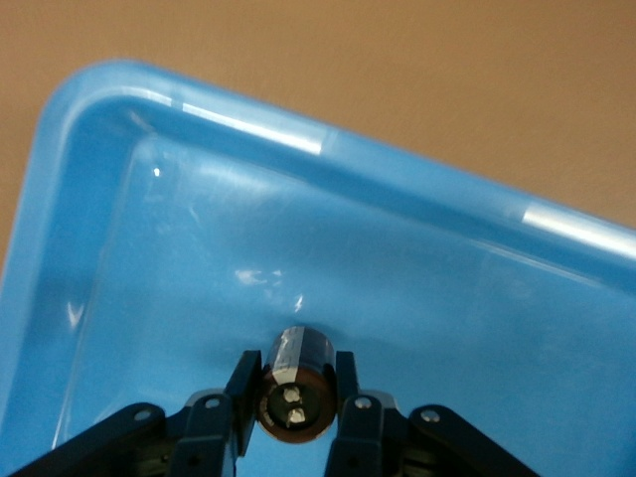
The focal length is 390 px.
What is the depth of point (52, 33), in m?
0.174
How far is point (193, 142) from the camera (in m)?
0.174
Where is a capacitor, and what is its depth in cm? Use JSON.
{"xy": [296, 395], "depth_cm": 13.4}
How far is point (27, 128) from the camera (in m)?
0.179
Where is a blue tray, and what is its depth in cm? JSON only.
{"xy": [197, 219], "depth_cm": 18.2}
